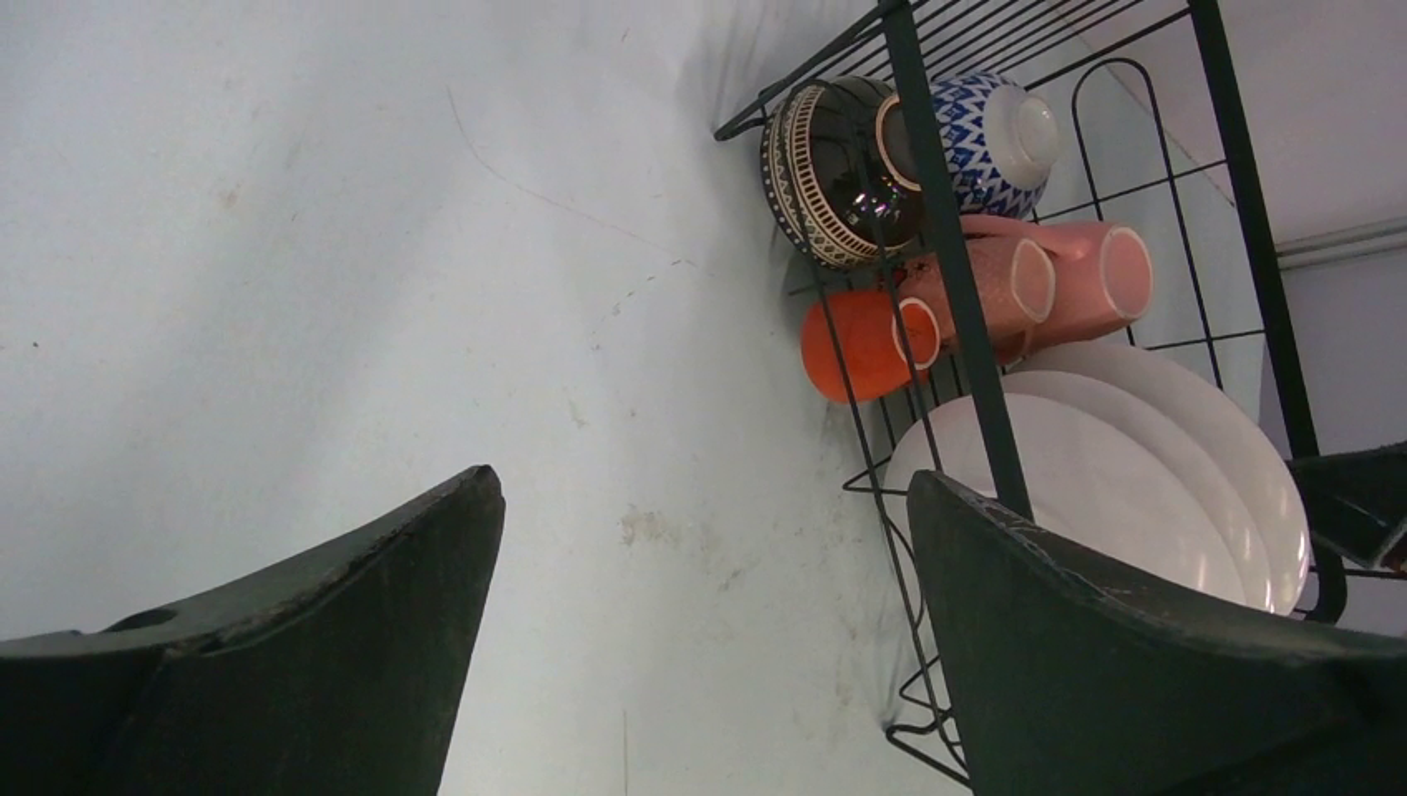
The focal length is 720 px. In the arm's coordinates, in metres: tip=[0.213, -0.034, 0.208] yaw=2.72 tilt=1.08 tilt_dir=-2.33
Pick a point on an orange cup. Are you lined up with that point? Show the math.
Orange cup: pixel (861, 310)
Spot straight below the gripper: (466, 477)
Error right in the picture ≈ 0.187 m
Error up in the picture ≈ 0.086 m
Picture right, in the arm's axes = (cos(yaw), sin(yaw)) = (cos(2.72), sin(2.72)) = (-0.912, 0.409)
Picture up, in the arm's axes = (-sin(yaw), cos(yaw)) = (-0.409, -0.912)
Move = error right × picture right + error up × picture up = 0.187 × (-0.912, 0.409) + 0.086 × (-0.409, -0.912) = (-0.206, -0.002) m
Target = tip + move = (0.213, -0.034) + (-0.206, -0.002) = (0.007, -0.036) m
Distance to move = √((-0.206)² + (-0.002)²) = 0.206 m
Lined up (within 0.02 m)? 0.206 ≥ 0.02, so no
